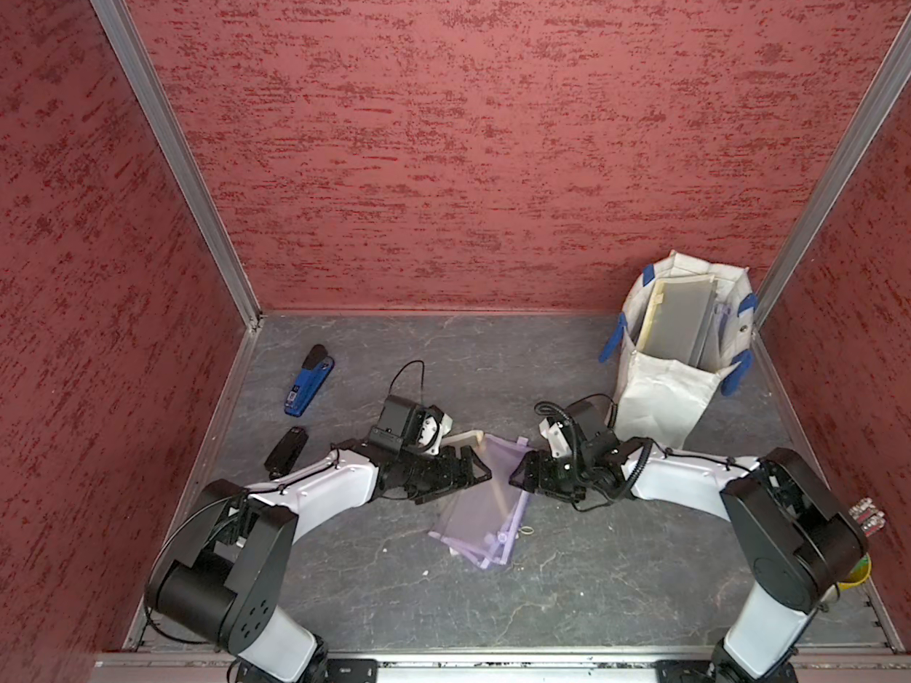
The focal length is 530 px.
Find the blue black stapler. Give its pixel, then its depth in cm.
(318, 364), 110.5 cm
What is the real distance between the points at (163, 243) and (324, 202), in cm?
29.4
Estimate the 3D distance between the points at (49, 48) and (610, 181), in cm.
86.2
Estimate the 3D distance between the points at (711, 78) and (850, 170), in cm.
33.5
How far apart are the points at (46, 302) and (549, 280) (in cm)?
88.0
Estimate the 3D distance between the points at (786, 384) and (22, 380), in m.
1.338
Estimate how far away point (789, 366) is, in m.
1.145
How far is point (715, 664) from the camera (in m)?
0.693
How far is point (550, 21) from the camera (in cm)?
78.5
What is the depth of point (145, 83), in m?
0.843
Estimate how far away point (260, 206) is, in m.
1.048
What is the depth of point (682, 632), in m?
0.811
